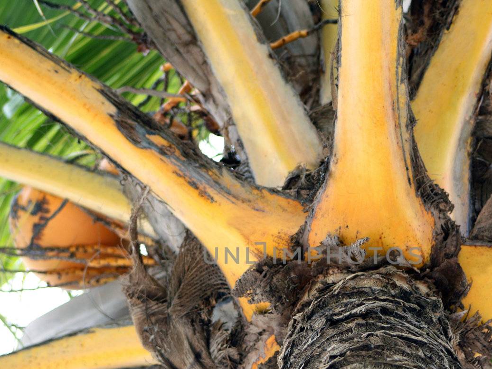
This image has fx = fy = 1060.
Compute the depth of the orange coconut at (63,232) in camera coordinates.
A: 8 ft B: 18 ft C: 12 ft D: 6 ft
D

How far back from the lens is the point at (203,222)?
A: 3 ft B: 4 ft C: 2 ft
B

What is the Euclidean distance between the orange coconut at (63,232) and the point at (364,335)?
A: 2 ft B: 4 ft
A

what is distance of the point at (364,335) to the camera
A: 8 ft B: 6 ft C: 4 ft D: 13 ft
C

